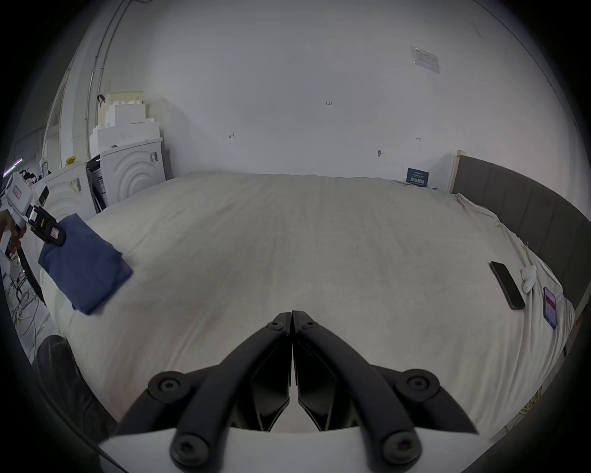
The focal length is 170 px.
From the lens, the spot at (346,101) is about 826 millimeters away.
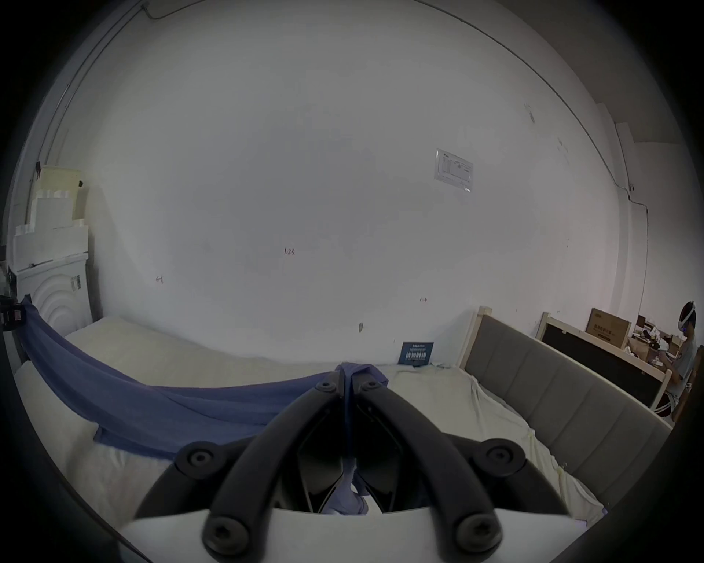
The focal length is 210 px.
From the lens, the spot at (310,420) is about 63 millimeters away.
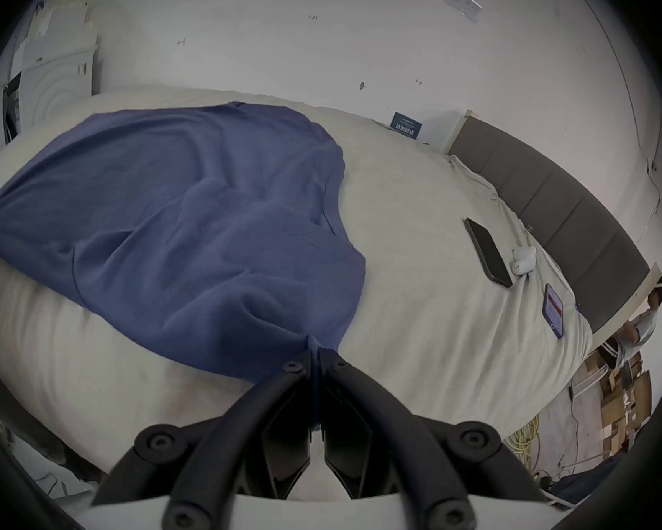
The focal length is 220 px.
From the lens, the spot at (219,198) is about 189 millimeters away.
